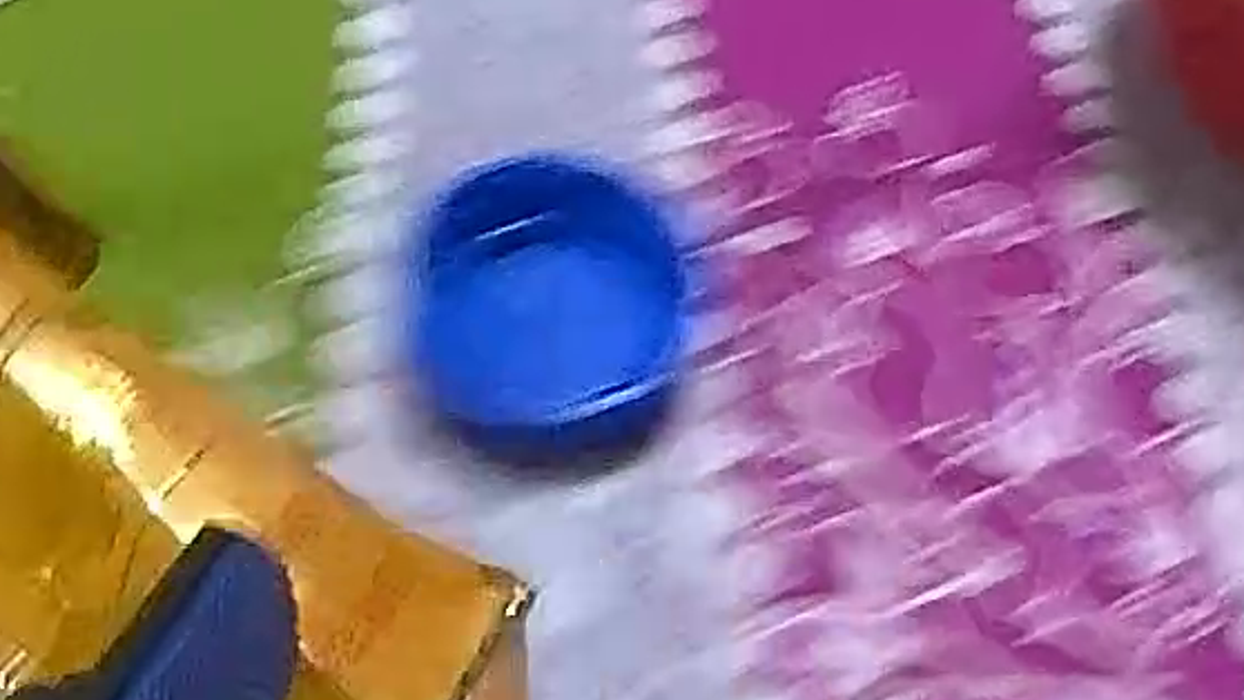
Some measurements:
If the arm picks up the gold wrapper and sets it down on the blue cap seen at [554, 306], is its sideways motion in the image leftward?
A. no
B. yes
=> A
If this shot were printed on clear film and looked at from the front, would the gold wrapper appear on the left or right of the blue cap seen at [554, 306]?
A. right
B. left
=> B
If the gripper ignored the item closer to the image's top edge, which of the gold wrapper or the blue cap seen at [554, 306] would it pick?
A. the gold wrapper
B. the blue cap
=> A
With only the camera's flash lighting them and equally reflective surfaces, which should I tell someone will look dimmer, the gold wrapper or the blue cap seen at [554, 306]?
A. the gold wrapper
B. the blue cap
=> B
